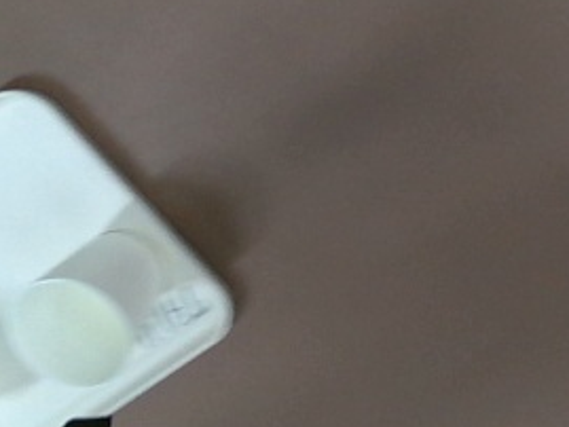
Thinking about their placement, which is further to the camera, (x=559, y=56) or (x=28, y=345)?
(x=28, y=345)

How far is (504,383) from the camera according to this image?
56.4cm

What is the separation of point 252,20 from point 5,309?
0.957 ft

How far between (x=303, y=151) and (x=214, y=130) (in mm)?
58

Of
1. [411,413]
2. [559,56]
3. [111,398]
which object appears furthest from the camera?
[111,398]

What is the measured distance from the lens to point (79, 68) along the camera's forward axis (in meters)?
0.533

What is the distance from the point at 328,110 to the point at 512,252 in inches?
5.87

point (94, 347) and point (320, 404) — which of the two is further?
point (320, 404)

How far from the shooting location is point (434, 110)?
1.602 ft

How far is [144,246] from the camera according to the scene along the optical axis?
0.575 metres

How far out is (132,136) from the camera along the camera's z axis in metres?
0.546

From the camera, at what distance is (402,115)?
494 mm

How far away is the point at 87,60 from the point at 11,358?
0.808 ft

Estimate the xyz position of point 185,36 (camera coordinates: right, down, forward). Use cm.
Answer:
(-6.0, -10.8, 50.6)

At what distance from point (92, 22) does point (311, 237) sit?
194mm

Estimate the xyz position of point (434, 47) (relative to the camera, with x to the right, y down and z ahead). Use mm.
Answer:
(88, -98, 471)

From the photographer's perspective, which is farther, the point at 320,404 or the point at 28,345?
the point at 320,404

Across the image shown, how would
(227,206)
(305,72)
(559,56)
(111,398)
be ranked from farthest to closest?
1. (111,398)
2. (227,206)
3. (305,72)
4. (559,56)

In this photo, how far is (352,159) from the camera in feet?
1.692

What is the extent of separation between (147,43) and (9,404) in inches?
12.49

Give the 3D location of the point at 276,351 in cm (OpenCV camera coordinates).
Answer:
(-0.4, 9.6, 59.6)

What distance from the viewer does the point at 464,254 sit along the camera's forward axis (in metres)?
0.527

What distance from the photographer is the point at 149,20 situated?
1.663ft
